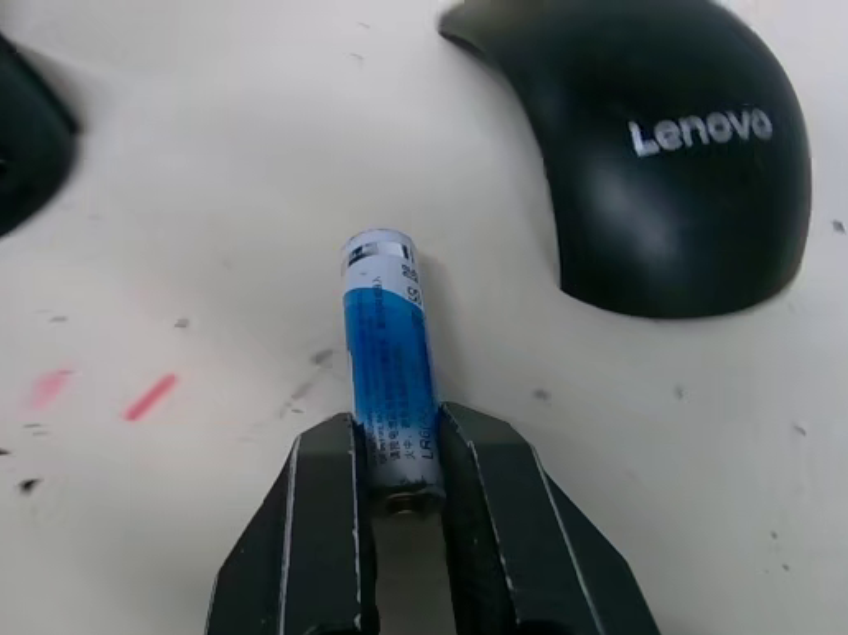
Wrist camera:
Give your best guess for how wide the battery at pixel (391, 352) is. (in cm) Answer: 1.3 centimeters
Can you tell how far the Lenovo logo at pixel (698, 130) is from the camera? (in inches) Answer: 4.5 inches
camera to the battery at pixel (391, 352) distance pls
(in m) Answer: 0.102 meters
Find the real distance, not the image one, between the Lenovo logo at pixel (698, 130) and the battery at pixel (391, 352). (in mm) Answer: 72 millimeters
